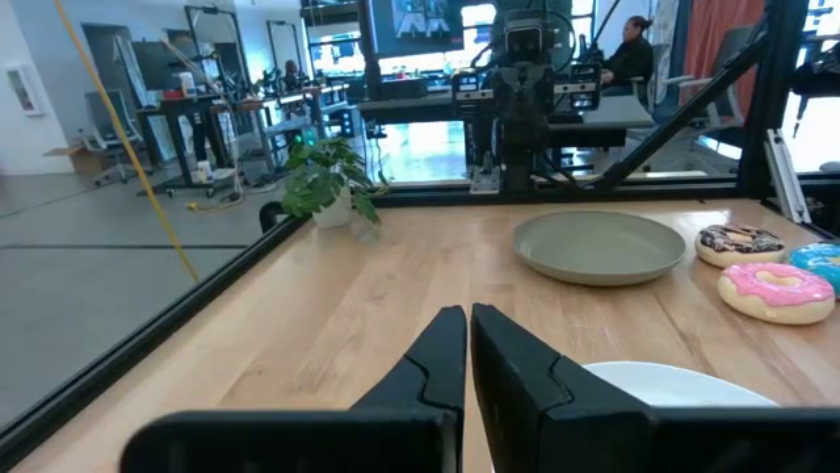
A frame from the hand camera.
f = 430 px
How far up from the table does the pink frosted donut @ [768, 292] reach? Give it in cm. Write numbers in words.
Three centimetres
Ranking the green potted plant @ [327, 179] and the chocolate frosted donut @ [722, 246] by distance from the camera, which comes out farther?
The green potted plant
